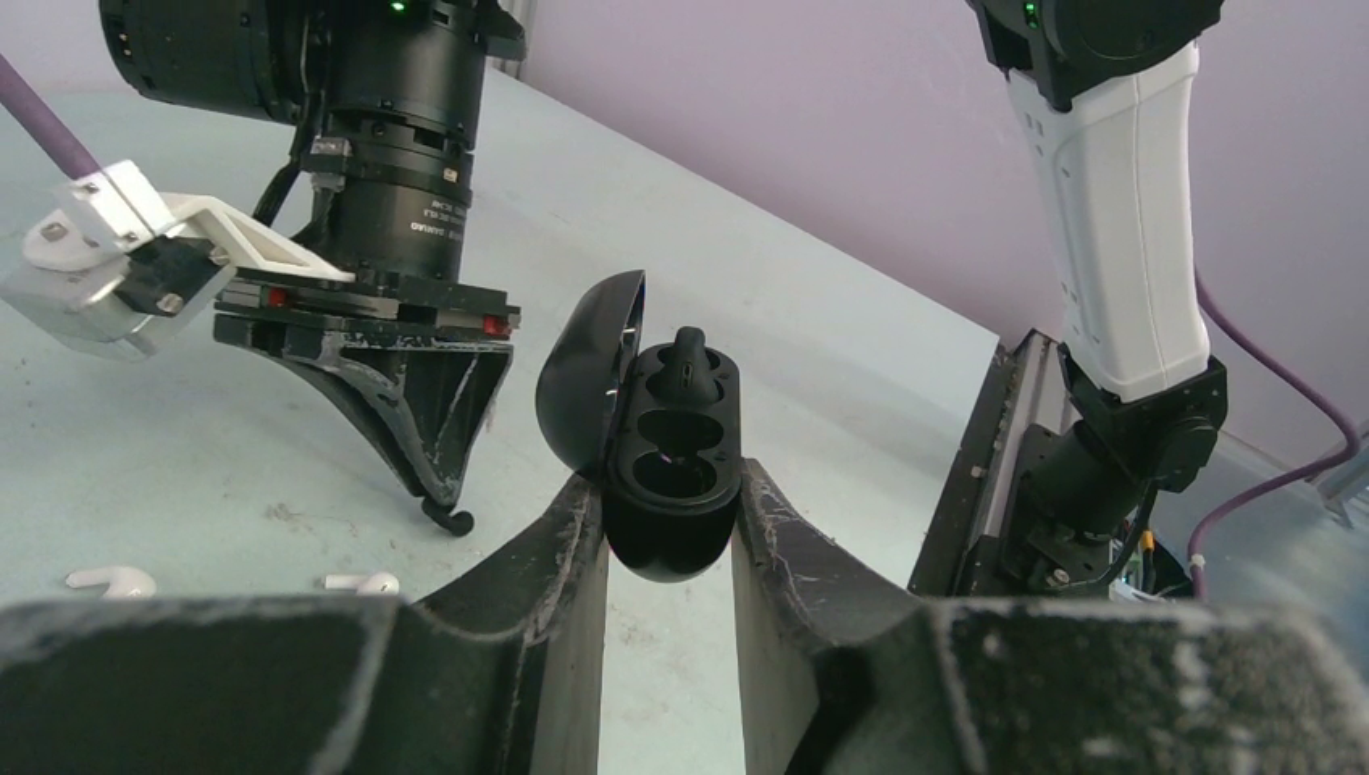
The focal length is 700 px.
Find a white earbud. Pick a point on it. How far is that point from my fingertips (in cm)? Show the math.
Where the fingertips would meet: pixel (677, 472), depth ≈ 14.9 cm
White earbud: pixel (129, 582), depth ≈ 25.8 cm
Forward = object depth − fingertip depth = 25.8 − 14.9 = 10.9 cm
Right of the fingertips ≈ -20.8 cm
Down from the fingertips ≈ 5.5 cm
Straight-line distance = √(forward² + right² + down²) = √(10.9² + (-20.8)² + 5.5²) = 24.1 cm
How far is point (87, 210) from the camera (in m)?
0.17
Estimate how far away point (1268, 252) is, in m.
0.62
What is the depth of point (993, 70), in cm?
65.9
